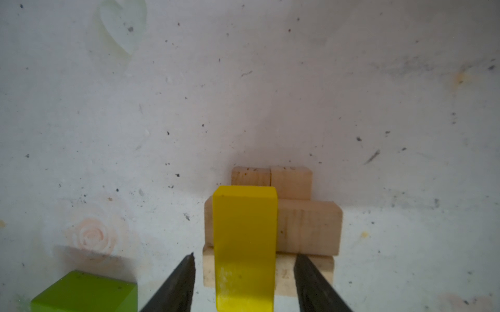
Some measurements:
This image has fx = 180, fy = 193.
Q1. Sideways distance, fingertips to the tan oblongs located at (308, 227) (centimetres)? Roughly is fine. Count right as positive.
A1. +3

Q2. Tell me the distance between the camera and the tan oblongs located at (308, 227). In centimetres, please. Roughly is fine.
A2. 9

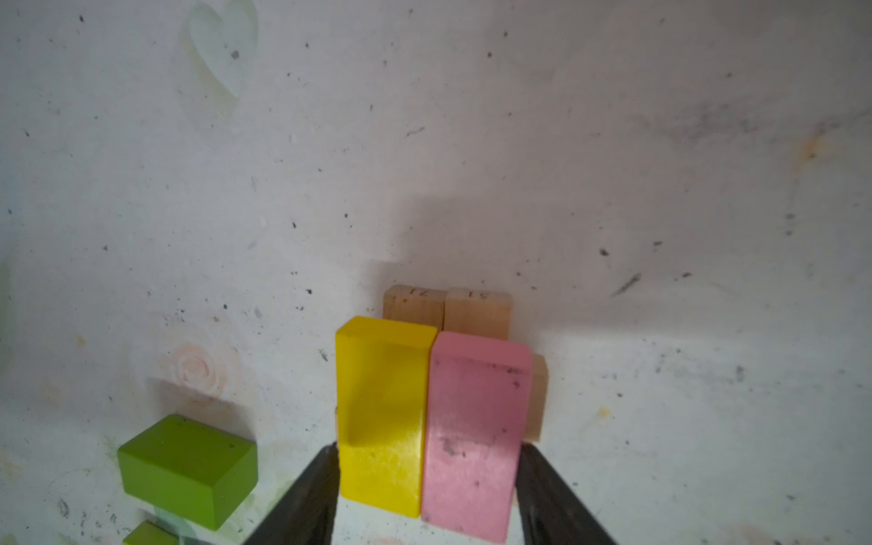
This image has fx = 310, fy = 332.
Q3. Tell me the distance between the camera and the tan block located at (414, 307). In centimetres, please. Roughly is fine.
A3. 12

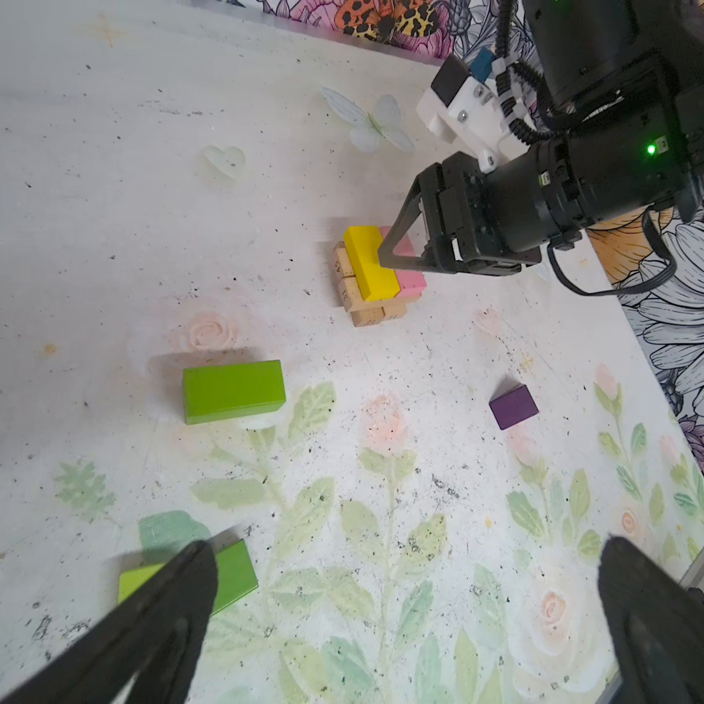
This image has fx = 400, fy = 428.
Q4. Tell me the distance between the camera and the lime-green wooden brick located at (233, 391). In centimetres, please. Roughly is fine.
A4. 26

